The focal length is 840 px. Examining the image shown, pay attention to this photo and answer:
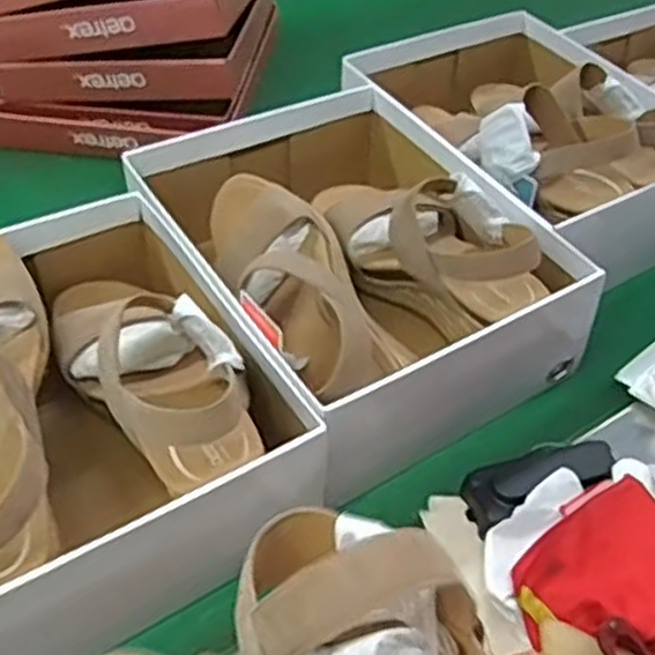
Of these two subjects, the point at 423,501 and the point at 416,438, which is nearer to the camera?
the point at 423,501

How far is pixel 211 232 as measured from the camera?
682mm

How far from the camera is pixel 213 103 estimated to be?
83.4 cm

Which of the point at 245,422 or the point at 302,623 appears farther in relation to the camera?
the point at 245,422

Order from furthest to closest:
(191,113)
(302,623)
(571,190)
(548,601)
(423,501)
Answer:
(191,113) → (571,190) → (423,501) → (548,601) → (302,623)

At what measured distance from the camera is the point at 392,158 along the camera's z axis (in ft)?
2.511

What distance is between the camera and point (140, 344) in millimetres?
589

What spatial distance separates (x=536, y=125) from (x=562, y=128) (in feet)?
0.096

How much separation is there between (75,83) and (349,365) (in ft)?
1.491

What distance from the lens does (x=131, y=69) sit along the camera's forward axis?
2.623ft

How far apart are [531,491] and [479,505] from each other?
0.035 meters

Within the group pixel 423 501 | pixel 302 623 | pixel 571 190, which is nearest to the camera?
pixel 302 623

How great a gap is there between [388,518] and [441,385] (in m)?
0.181

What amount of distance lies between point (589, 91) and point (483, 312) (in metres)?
0.300

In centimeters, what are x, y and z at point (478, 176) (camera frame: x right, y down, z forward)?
(12.0, -12.1, 65.2)

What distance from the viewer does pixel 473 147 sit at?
71.2 centimetres

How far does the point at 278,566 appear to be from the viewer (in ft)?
1.154

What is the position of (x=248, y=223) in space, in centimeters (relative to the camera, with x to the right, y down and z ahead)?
(-5.8, -8.0, 64.7)

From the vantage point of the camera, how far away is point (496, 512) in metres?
0.527

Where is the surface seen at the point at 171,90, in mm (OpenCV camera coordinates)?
(-147, -228, 816)

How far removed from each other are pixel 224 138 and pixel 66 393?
0.271 meters

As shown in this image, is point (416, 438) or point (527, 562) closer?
point (527, 562)

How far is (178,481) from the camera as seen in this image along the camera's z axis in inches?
19.37
